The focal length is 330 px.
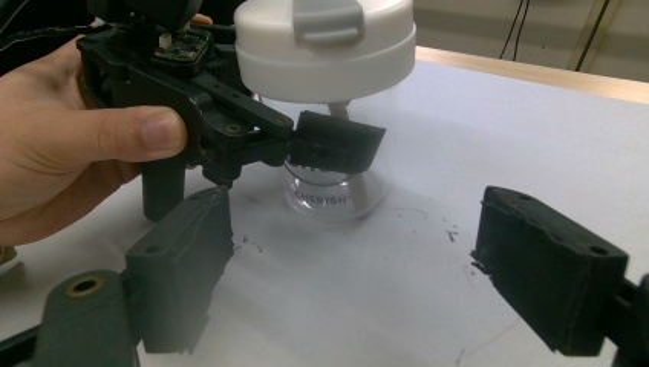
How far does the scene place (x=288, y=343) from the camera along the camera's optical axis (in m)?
0.147

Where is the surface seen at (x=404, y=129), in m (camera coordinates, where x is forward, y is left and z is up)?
(0.271, -0.066, 0.044)

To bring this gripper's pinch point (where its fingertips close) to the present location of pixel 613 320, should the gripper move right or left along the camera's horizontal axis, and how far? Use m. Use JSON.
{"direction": "right", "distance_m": 0.048}

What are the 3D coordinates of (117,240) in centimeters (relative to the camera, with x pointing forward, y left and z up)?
(20.1, 12.6, -3.5)

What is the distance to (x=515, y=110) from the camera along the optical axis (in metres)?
0.279

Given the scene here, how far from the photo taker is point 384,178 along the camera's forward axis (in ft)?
0.718

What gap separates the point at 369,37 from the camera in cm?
12.2

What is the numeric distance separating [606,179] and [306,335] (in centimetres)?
20.8

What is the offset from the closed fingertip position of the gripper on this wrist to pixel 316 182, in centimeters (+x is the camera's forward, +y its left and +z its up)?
(5.7, 1.3, 0.7)

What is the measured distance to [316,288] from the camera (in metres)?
0.167

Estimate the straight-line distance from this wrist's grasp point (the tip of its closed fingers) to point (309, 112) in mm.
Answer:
46

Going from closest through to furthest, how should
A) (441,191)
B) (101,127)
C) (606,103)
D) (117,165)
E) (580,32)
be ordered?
(101,127)
(117,165)
(441,191)
(606,103)
(580,32)

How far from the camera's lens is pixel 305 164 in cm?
14.3

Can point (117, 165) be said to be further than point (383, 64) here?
Yes

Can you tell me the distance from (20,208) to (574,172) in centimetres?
30.4

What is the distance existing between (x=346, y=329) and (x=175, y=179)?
11.5cm

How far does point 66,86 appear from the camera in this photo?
0.487 feet

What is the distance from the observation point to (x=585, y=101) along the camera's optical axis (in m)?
0.282

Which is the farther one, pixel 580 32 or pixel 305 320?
pixel 580 32

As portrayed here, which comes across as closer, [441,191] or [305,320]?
[305,320]

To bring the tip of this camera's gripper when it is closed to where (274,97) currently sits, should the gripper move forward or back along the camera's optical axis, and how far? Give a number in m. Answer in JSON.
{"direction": "forward", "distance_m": 0.023}

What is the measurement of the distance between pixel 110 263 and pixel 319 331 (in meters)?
0.127

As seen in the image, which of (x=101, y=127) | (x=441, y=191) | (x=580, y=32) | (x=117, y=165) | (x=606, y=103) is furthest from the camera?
(x=580, y=32)

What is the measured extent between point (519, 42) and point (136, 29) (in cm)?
144.2

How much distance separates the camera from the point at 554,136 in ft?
0.813

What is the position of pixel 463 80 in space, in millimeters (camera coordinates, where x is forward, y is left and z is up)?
(330, -138, 102)

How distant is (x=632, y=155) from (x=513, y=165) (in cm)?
8.1
